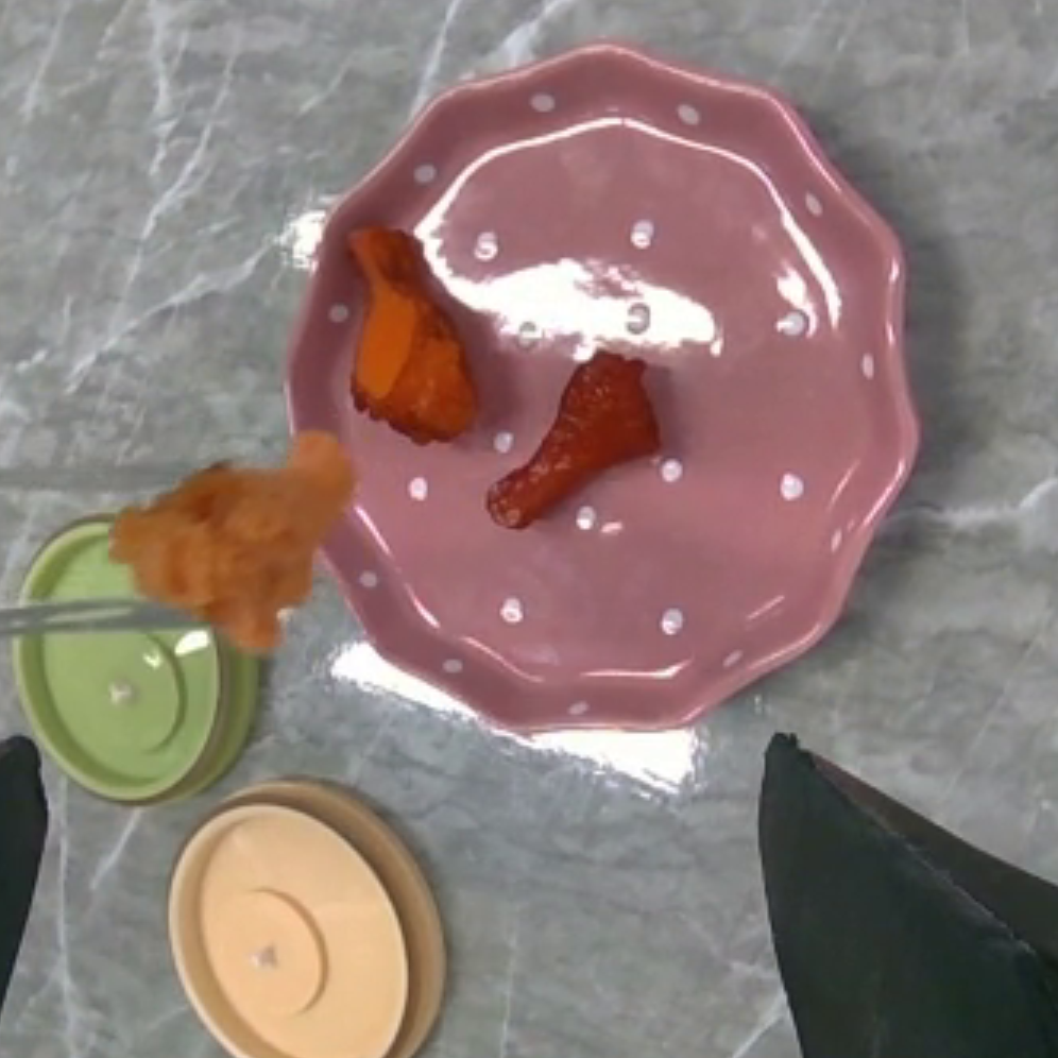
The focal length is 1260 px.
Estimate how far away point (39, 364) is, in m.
0.493
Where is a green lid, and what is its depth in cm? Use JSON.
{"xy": [135, 689], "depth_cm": 47.0}
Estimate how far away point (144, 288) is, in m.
0.462
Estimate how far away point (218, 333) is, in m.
0.448
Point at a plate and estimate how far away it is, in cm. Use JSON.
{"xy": [731, 591], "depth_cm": 35.8}
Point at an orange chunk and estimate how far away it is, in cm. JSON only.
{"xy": [227, 540], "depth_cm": 26.0}
